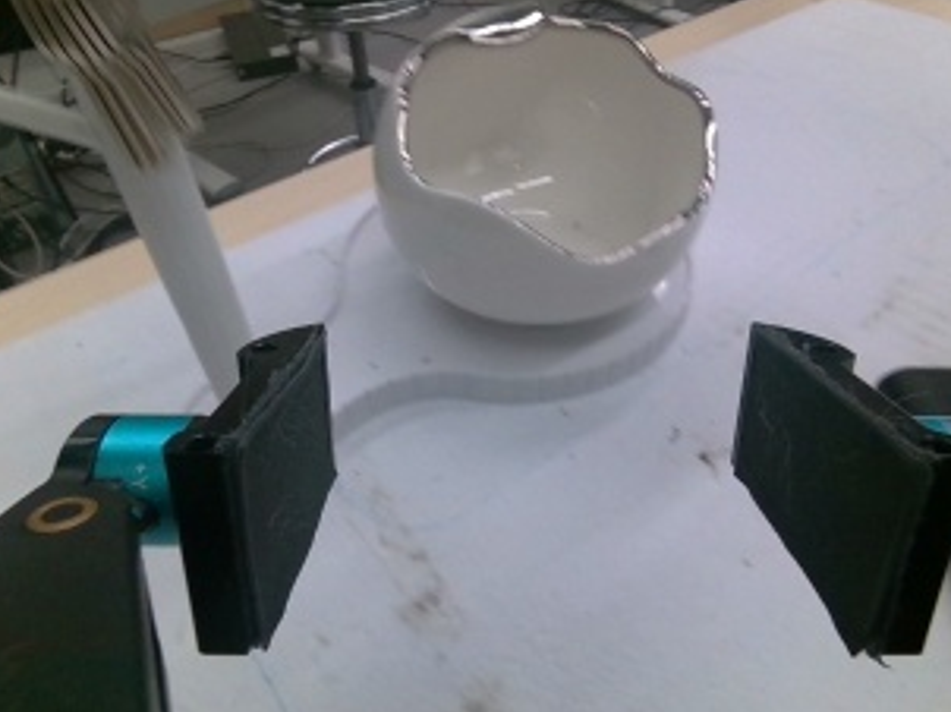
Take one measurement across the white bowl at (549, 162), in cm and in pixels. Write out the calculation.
True span ≈ 12.6 cm
Edges: (375, 133), (708, 205)
Span in pixels = √((708 − 375)² + (205 − 133)²) = 341 px
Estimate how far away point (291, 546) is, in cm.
8.7
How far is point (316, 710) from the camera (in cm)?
20.4
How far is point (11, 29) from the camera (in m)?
2.146
